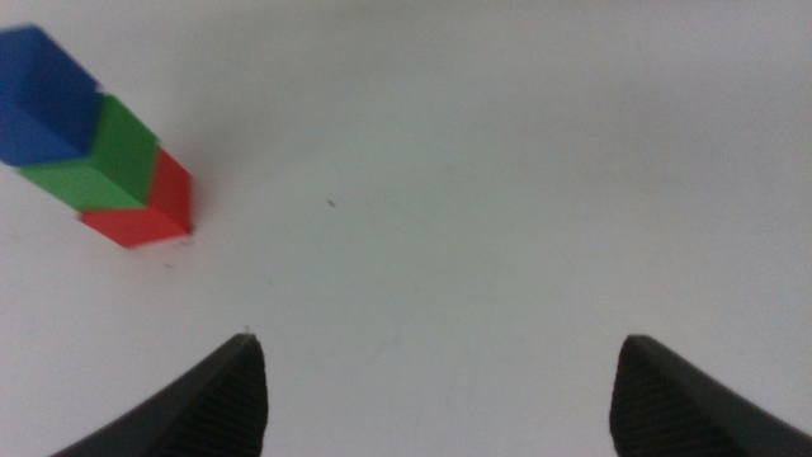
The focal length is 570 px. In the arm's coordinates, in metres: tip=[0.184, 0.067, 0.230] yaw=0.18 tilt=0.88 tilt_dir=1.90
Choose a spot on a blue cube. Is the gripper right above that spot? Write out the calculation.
Blue cube: at (48, 97)
Spot straight below the gripper: below the image
Error right in the image ≈ -0.207 m
Error up in the image ≈ 0.170 m
Image right, in the arm's axes = (cos(yaw), sin(yaw)) = (cos(0.18), sin(0.18)) = (0.984, 0.179)
Image up, in the arm's axes = (-sin(yaw), cos(yaw)) = (-0.179, 0.984)
Move = error right × image right + error up × image up = -0.207 × (0.984, 0.179) + 0.170 × (-0.179, 0.984) = (-0.234, 0.130) m
Target = tip + move = (0.184, 0.067) + (-0.234, 0.130) = (-0.050, 0.197) m
Length of the move = √((-0.234)² + 0.130²) = 0.268 m
Lined up (within 0.02 m)? 0.268 ≥ 0.02, so no
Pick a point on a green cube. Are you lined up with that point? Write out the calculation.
Green cube: at (99, 182)
Spot straight below the gripper: below the image
Error right in the image ≈ -0.210 m
Error up in the image ≈ 0.153 m
Image right, in the arm's axes = (cos(yaw), sin(yaw)) = (cos(0.18), sin(0.18)) = (0.984, 0.179)
Image up, in the arm's axes = (-sin(yaw), cos(yaw)) = (-0.179, 0.984)
Move = error right × image right + error up × image up = -0.210 × (0.984, 0.179) + 0.153 × (-0.179, 0.984) = (-0.234, 0.113) m
Target = tip + move = (0.184, 0.067) + (-0.234, 0.113) = (-0.050, 0.180) m
Length of the move = √((-0.234)² + 0.113²) = 0.260 m
Lined up (within 0.02 m)? 0.260 ≥ 0.02, so no
